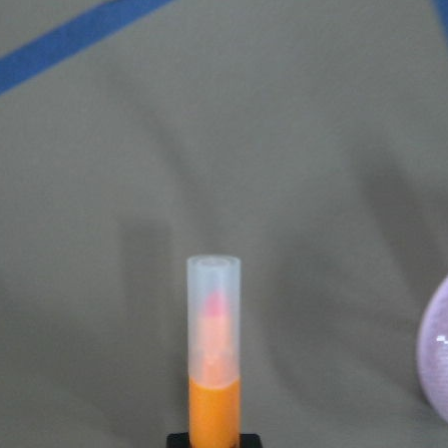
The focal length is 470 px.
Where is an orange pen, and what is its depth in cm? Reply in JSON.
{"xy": [213, 275], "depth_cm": 14.2}
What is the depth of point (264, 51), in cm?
18.7
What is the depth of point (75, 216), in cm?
18.5
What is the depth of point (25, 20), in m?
0.176
